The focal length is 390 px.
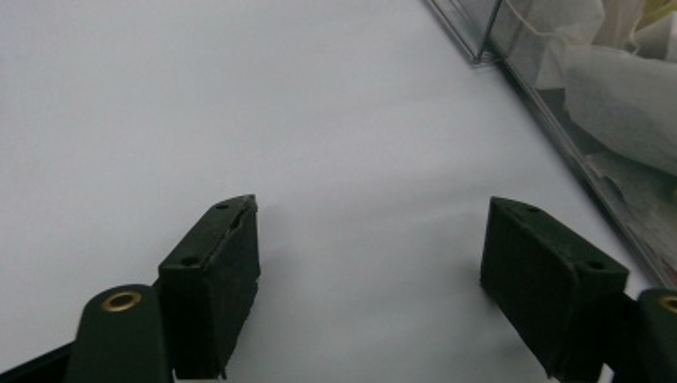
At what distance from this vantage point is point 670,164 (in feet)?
0.312

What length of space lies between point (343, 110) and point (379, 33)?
0.147ft

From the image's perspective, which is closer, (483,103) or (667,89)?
(667,89)

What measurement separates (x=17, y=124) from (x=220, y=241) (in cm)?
11.1

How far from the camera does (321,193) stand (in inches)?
4.54

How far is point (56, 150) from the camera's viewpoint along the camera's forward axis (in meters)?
0.125

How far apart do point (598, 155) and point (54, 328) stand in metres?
0.153

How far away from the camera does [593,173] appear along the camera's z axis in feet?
0.393

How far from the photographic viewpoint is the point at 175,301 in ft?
0.212

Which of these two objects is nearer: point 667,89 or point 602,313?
point 602,313

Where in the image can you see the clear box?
(582, 103)

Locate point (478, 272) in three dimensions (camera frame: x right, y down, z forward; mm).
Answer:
(35, 20, 97)

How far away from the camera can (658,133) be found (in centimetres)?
9.3

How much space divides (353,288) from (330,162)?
0.136 ft

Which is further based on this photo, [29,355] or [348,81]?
[348,81]

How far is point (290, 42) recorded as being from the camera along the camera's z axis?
16.0 centimetres

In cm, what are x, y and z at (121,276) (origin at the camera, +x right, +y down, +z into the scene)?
(-5.5, 2.2, 9.8)

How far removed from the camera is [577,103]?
0.117 m
